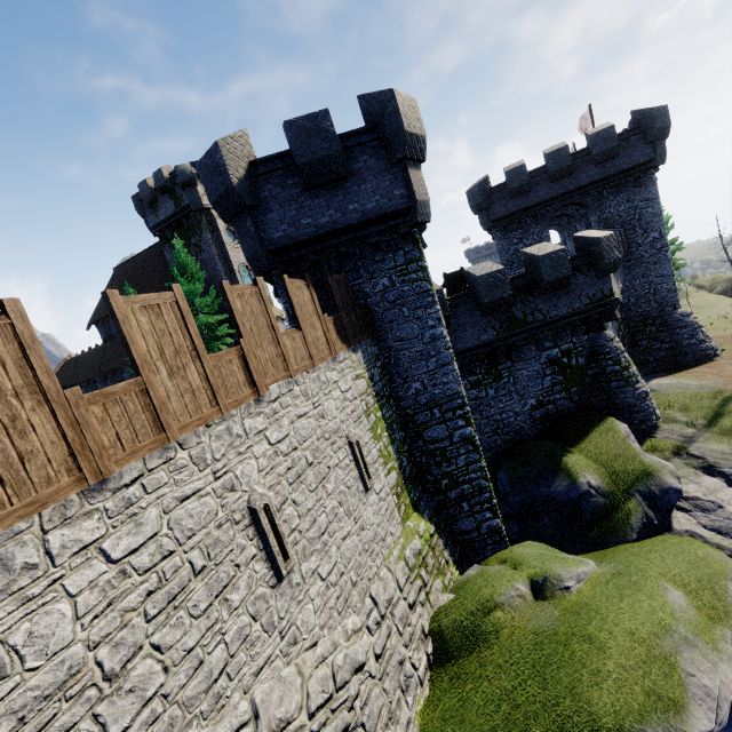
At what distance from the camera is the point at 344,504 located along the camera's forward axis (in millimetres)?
8578

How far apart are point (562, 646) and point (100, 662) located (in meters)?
9.02

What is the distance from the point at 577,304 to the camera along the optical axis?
58.2ft

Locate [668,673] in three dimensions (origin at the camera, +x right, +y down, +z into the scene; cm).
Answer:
(614, 623, 743)

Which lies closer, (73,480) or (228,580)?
(73,480)

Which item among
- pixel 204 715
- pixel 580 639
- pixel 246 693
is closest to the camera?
pixel 204 715

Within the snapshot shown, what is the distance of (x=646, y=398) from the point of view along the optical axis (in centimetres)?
1783

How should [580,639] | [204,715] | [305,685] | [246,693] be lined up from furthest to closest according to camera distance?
[580,639], [305,685], [246,693], [204,715]

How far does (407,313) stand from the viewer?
40.2 feet

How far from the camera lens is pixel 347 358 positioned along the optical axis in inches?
401

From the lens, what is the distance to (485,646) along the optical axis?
9.17 m

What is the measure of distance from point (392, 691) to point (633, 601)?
20.7ft

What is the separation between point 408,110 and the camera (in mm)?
10859

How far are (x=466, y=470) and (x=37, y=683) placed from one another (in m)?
11.8

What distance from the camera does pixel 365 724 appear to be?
270 inches

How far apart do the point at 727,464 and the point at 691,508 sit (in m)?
2.78

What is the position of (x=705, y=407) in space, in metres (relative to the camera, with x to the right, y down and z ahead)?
(16.59, 2.04, 17.91)

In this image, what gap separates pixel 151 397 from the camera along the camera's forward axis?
5.04m

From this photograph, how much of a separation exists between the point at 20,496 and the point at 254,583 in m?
3.56

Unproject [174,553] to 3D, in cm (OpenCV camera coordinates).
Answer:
(-257, 251, 491)

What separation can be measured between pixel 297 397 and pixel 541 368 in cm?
1480

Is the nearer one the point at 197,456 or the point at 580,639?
the point at 197,456
